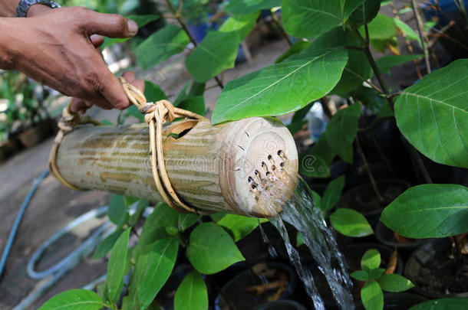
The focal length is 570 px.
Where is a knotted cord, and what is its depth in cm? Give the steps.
Location: (155, 140)
Opposite edges: (61, 119), (201, 212)
Apparent size = sqrt((201 - 61)**2 + (212 - 119)**2) = 168 px
Real size ~ 18.8 cm
Depth = focal length * real size / apparent size = 570 * 18.8 / 168 = 63.8 cm
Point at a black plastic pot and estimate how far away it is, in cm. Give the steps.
Location: (370, 198)
Opposite edges: (338, 207), (409, 184)
Apparent size = sqrt((409 - 338)**2 + (207 - 184)**2) = 75 px
Real size ~ 14.1 cm
Depth = focal length * real size / apparent size = 570 * 14.1 / 75 = 107.2 cm
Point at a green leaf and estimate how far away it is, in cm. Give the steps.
Location: (281, 86)
Opposite edges: (213, 112), (347, 59)
Apparent size = sqrt((347 - 213)**2 + (112 - 59)**2) = 144 px
Real size ~ 15.6 cm
Depth = focal length * real size / apparent size = 570 * 15.6 / 144 = 61.8 cm
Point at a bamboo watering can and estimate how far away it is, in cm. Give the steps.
Location: (186, 162)
Opposite edges: (53, 153), (297, 169)
Apparent size = sqrt((297 - 53)**2 + (169 - 153)**2) = 245 px
Real size ~ 26.2 cm
Depth = focal length * real size / apparent size = 570 * 26.2 / 245 = 61.0 cm
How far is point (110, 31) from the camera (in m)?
0.690
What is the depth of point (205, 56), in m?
0.875
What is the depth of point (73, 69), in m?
0.671
